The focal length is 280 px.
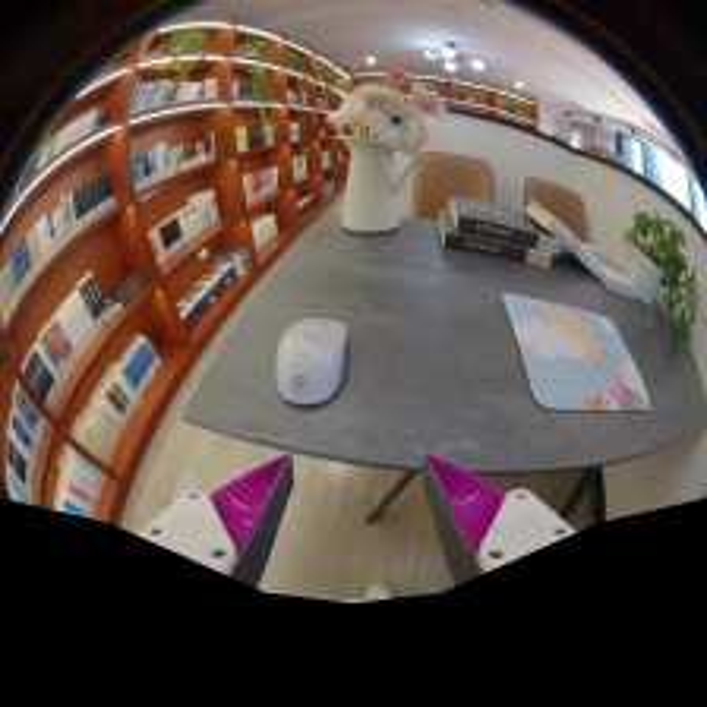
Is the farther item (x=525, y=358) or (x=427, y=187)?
(x=427, y=187)

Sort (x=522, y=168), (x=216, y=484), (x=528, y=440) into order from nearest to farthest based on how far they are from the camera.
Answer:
(x=528, y=440)
(x=216, y=484)
(x=522, y=168)

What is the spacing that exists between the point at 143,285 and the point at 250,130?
147.7cm

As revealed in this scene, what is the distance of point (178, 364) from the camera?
48.50 inches

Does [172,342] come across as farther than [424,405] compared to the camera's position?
Yes

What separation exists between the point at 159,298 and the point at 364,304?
121.9cm

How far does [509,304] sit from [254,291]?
5.800 ft

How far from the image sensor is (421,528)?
0.783m

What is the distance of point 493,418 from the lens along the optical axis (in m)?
0.232

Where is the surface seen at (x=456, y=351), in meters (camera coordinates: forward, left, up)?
(0.293, -0.113, 0.001)

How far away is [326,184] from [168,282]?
2664mm

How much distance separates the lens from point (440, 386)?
10.34 inches

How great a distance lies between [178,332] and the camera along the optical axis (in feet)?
4.082

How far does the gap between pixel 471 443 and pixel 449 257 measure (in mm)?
352

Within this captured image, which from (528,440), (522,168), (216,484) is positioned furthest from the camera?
(522,168)

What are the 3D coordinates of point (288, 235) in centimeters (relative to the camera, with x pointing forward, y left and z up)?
(229.0, 59.2, 106.3)

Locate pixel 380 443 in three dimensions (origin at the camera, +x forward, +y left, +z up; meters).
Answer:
(0.224, -0.022, -0.077)

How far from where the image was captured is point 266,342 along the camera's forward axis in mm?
317

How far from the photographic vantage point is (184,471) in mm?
926

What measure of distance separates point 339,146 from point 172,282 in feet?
10.960

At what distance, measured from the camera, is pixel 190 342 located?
1.320m

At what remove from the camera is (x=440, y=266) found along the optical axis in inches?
16.90

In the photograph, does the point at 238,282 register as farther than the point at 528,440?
Yes
